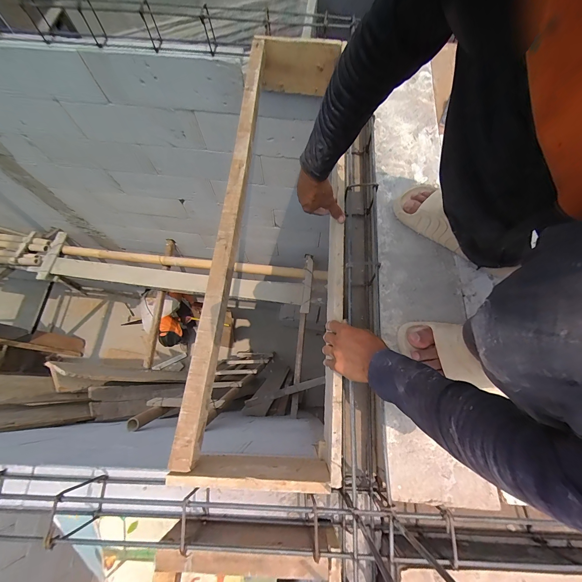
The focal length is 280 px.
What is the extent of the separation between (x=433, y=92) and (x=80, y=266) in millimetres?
2542

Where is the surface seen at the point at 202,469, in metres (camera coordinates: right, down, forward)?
(-0.157, 0.319, 0.497)

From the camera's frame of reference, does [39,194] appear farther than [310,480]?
Yes

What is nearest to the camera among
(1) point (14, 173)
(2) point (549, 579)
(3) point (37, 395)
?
(2) point (549, 579)

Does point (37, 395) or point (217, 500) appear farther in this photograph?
point (37, 395)

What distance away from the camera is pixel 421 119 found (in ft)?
2.38

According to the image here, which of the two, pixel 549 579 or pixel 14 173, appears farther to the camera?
pixel 14 173

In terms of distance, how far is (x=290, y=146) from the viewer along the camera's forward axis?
1252 millimetres

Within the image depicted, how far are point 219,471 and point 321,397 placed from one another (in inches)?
96.60

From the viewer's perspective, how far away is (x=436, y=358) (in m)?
0.50

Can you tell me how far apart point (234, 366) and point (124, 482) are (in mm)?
2122

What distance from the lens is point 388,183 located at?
665mm

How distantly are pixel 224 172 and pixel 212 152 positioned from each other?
0.18m

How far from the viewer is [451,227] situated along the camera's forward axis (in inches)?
21.79

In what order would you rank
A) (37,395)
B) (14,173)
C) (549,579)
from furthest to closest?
1. (14,173)
2. (37,395)
3. (549,579)

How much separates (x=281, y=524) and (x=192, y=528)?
0.515 feet

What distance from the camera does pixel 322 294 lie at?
6.621 feet

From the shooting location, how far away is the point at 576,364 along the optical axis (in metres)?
0.15

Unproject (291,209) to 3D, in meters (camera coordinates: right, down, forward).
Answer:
(0.001, -0.461, 1.564)

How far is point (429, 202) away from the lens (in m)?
0.59

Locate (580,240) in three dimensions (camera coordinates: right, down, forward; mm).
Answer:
(169, -30, 163)

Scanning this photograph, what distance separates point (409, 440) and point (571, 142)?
0.46 meters

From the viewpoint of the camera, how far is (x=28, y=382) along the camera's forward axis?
4.069 feet
